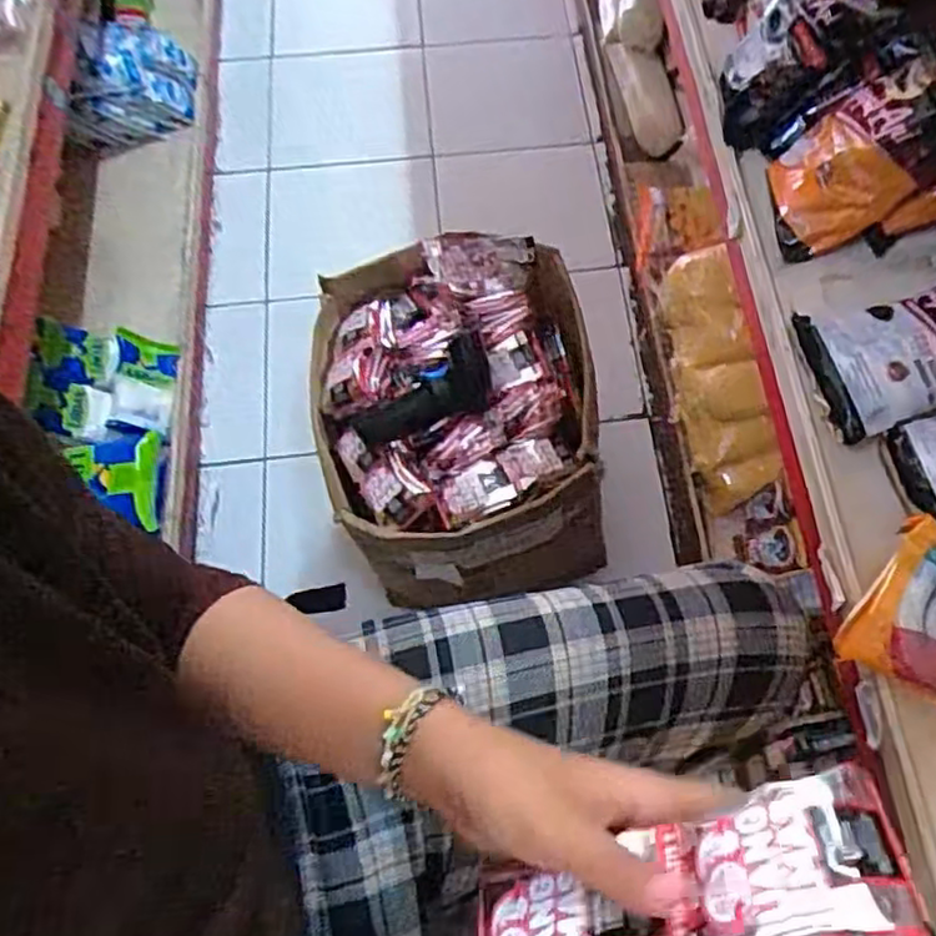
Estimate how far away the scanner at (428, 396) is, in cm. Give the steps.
Opposite edges: (361, 442), (483, 347)
Actual size ~ 17.0 cm
Size in the image = sqrt((483 - 361)**2 + (442 - 347)**2) = 155 px
Focal length ~ 810 px
Distance from the camera = focal length * actual size / size in the image = 810 * 17.0 / 155 = 88.8 cm
